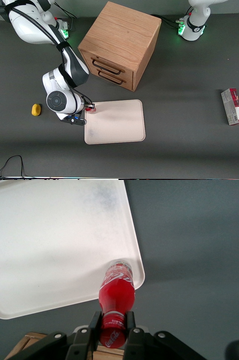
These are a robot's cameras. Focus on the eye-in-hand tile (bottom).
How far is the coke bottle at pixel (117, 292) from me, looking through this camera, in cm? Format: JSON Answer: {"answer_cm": 18.4}
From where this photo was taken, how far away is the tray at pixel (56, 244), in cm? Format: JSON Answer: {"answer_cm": 29.3}
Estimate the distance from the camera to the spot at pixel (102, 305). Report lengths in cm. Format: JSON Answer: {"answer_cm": 18.0}
